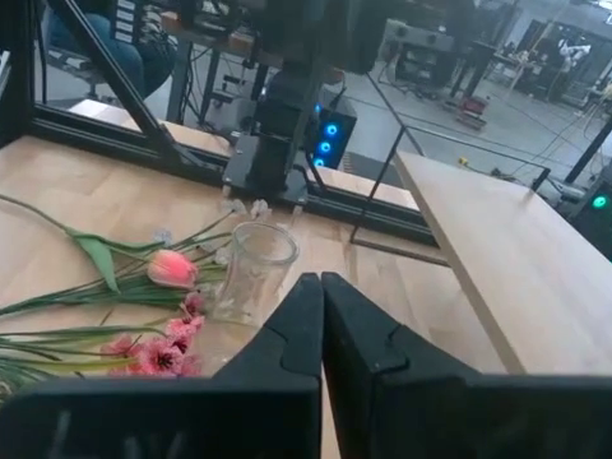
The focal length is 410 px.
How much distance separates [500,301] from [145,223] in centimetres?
37.4

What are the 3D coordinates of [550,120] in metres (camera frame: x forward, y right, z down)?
(4.209, 2.414, -1.080)

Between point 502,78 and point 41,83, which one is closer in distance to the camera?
point 41,83

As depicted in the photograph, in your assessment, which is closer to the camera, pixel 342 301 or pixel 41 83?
pixel 342 301

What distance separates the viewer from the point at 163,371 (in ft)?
0.861

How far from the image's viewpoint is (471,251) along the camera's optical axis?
0.348 metres

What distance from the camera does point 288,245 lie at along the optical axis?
0.286 m

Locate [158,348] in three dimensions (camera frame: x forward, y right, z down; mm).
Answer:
(265, -96, 78)

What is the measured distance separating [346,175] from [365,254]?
8.83 inches

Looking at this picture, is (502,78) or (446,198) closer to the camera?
(446,198)

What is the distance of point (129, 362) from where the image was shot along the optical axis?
0.995ft

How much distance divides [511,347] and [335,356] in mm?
212

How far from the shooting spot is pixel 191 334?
0.307 meters

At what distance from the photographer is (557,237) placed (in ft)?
1.428

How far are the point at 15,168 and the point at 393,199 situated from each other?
1.824ft

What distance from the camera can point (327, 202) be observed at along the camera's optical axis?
628 millimetres

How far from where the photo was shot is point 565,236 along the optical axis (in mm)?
446
